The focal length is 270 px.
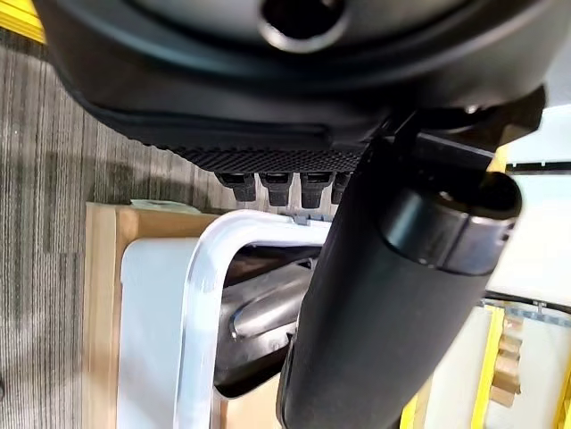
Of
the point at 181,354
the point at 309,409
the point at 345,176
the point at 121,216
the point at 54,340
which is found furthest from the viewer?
the point at 54,340

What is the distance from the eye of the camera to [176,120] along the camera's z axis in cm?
5.4

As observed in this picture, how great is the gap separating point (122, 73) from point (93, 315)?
0.586 metres

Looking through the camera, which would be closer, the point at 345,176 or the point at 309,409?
the point at 309,409

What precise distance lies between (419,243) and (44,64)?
701mm

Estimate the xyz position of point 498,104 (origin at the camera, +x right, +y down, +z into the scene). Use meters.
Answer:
(0.037, -0.023, 0.051)

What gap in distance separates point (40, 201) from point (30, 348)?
0.896 ft

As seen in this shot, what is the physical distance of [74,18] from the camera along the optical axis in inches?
1.54

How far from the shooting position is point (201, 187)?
70.5 centimetres

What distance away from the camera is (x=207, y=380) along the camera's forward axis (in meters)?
0.243

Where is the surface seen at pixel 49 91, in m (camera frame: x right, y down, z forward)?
(-0.449, -0.242, 0.485)

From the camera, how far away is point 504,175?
0.061 metres

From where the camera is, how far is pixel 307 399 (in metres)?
0.075

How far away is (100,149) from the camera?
548 mm

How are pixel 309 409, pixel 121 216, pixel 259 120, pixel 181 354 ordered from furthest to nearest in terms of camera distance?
pixel 121 216 > pixel 181 354 > pixel 309 409 > pixel 259 120

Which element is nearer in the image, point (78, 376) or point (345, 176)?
point (345, 176)

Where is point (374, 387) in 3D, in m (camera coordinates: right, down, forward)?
(0.019, 0.040, 0.068)

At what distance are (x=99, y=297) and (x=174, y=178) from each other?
30.2 cm

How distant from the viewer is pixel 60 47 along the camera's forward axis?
0.044m

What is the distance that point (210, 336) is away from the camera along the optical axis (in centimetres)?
24.1

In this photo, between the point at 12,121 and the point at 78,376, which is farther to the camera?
the point at 78,376

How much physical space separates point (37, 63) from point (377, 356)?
70.0 centimetres

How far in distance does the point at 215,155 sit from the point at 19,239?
2.022 ft
